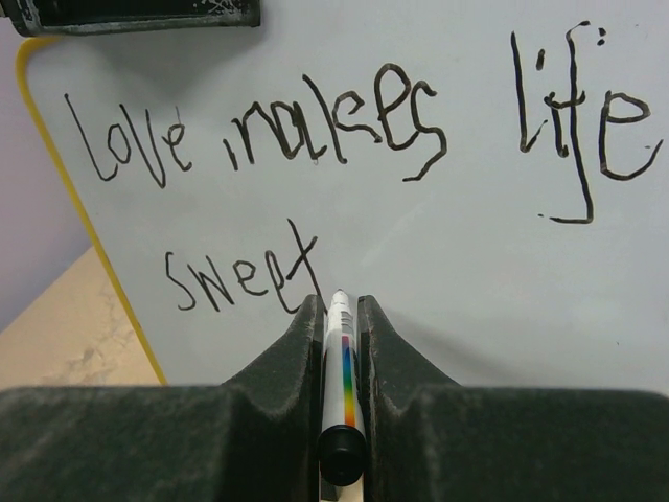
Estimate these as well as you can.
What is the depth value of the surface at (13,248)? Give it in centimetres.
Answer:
Roughly 59.7 centimetres from the viewpoint.
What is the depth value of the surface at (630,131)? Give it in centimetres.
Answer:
Roughly 15.4 centimetres from the viewpoint.
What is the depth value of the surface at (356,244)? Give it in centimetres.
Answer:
Roughly 21.7 centimetres from the viewpoint.
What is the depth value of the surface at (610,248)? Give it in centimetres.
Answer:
Roughly 17.3 centimetres from the viewpoint.
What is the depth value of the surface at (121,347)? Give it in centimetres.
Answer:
Roughly 47.3 centimetres from the viewpoint.
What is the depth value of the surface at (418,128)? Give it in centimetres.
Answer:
Roughly 18.3 centimetres from the viewpoint.
